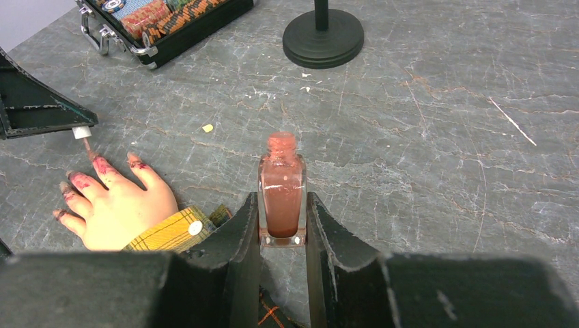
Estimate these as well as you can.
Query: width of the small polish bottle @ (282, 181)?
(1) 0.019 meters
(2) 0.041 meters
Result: 1
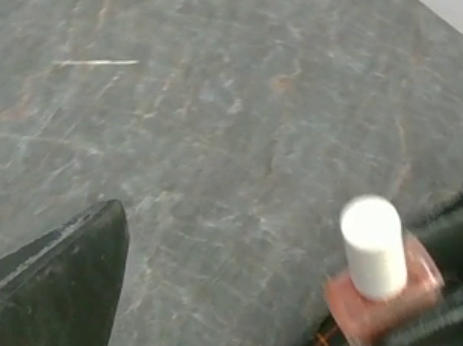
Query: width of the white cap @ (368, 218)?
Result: 0.016 meters
